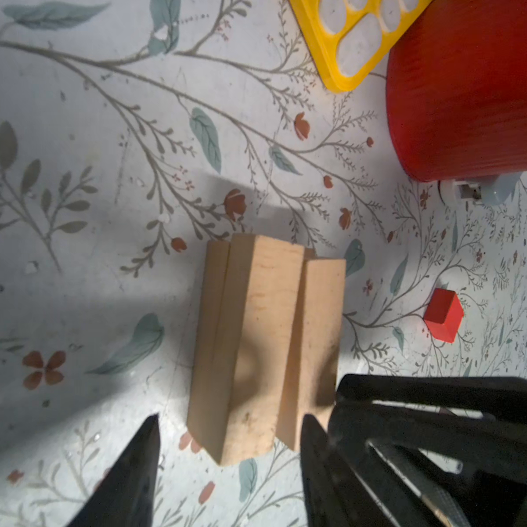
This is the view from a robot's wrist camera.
If the image were spun a whole turn in its own plane, would the ribbed red plastic pencil cup at x=520, y=81 lie to the right or left of the wooden block at x=315, y=341?
right

If the ribbed red plastic pencil cup at x=520, y=81 is handed over to where the wooden block at x=315, y=341 sits, which way does it travel in the image, right or left?
left

